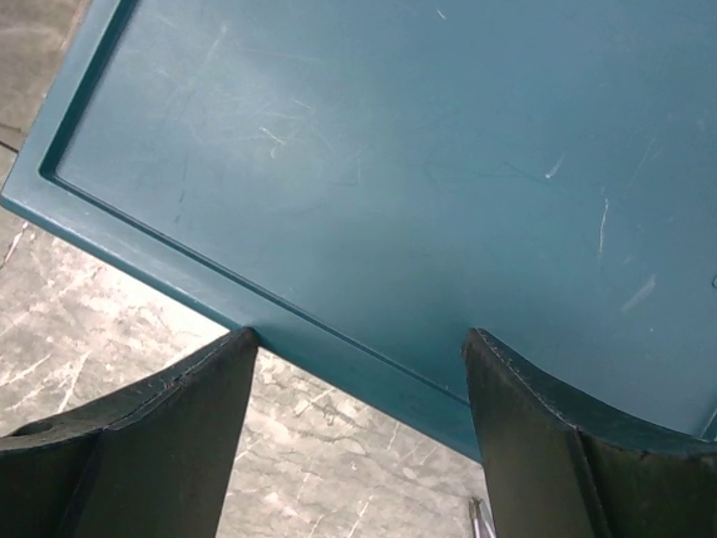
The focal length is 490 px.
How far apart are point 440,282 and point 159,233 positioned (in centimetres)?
8.7

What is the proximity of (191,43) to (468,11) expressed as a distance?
0.084m

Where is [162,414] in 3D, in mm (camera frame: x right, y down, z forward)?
(-34, 26, 87)

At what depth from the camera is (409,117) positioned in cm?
14.8

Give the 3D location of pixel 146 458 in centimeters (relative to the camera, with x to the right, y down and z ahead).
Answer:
(-3.5, 3.1, 8.1)

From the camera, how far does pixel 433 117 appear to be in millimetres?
147

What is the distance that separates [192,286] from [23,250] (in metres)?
0.239

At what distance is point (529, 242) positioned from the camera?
5.77 inches

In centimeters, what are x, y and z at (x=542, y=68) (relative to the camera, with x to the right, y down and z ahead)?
(5.4, -5.9, 14.5)

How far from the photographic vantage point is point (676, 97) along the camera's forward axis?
14.3 centimetres

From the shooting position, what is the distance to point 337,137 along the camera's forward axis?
0.149 metres

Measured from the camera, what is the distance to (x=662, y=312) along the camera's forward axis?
0.145 metres

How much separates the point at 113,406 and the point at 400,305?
0.086 meters

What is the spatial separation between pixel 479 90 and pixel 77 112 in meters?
0.122

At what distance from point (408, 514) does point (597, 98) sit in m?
0.274

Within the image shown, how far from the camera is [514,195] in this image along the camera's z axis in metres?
0.146

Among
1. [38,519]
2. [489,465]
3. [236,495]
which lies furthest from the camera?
[236,495]

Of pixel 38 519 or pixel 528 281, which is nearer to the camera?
pixel 38 519

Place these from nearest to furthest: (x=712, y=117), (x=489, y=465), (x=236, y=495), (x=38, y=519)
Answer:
(x=38, y=519) < (x=489, y=465) < (x=712, y=117) < (x=236, y=495)

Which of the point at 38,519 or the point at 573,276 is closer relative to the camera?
the point at 38,519

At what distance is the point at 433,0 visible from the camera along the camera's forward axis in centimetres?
14.6

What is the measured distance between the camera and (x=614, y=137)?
5.68 inches

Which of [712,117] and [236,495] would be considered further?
[236,495]
